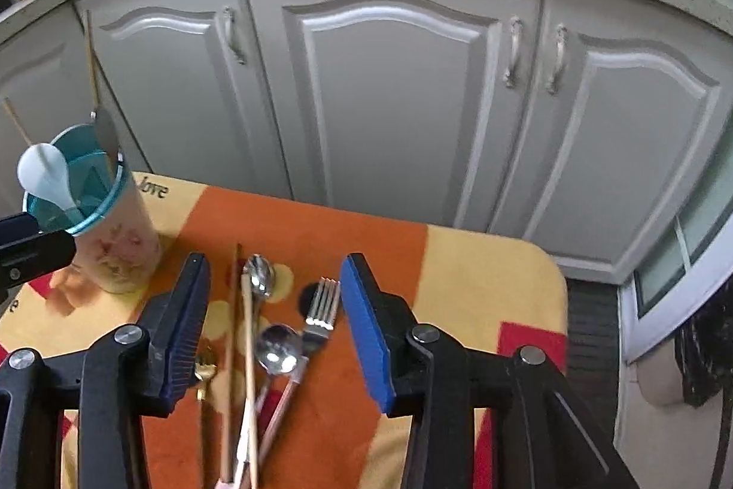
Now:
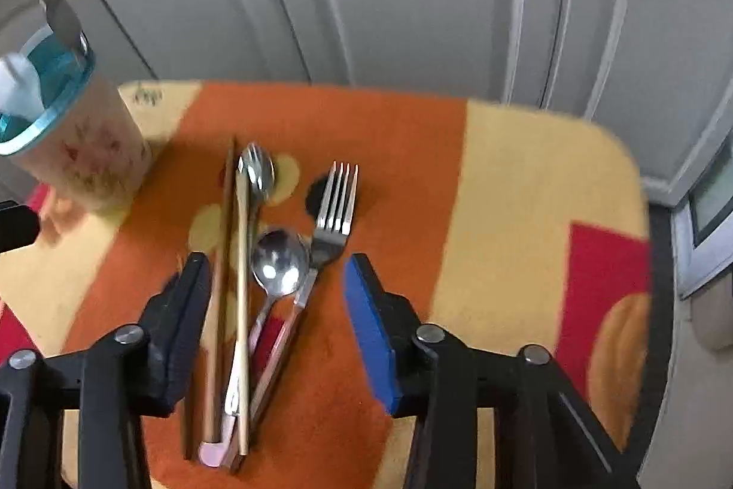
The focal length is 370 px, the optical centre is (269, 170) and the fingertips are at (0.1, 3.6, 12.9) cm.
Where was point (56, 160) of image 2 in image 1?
[91, 251]
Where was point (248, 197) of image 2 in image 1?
[252, 297]
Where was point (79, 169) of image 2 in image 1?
[109, 260]
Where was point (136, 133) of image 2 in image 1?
[152, 229]
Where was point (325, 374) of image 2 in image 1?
[315, 431]
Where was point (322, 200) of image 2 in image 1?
[312, 305]
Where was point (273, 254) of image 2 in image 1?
[274, 345]
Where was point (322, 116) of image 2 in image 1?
[311, 232]
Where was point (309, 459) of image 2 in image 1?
out of view
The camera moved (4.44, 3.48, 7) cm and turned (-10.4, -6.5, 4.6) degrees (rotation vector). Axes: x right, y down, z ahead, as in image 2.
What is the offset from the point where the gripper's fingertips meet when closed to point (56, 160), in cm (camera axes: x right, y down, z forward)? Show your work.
In image 1: (91, 251)
Lens distortion: too large to triangulate
Depth: about 25.1 cm
Right of the camera: about -16.4 cm
Down from the camera: about -0.8 cm
Offset = (right, down, depth) - fingertips = (-16.4, -0.8, 25.1) - (0.1, 3.6, 12.9) = (-16.5, -4.4, 12.2) cm
Between the fingers? no
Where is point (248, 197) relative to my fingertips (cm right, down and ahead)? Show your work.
In image 1: (252, 297)
Lens distortion: small
Corrected for the turn = (252, 297) rotated by (10.4, 6.5, -4.6) degrees = (301, 225)
Parallax in x = 301 - 248 = 53 px
Pixels from centre = 301 - 269 = 32 px
Depth = (focal length * move right - pixels from centre * move ahead) / parallax = (370 * 4.44 - 32 * 7) / 53 = (1642.8 - 224) / 53 = 1418.8 / 53 = 26.8 cm
Right of the camera = (x - centre x) * depth / focal length = (248 - 269) * 26.8 / 370 = -1.5 cm
Down from the camera = (y - centre y) * depth / focal length = (197 - 170) * 26.8 / 370 = 2.0 cm
Offset = (right, down, depth) - fingertips = (-1.5, 2.0, 26.8) - (0.1, 3.6, 12.9) = (-1.6, -1.6, 13.9) cm
Between the fingers? no
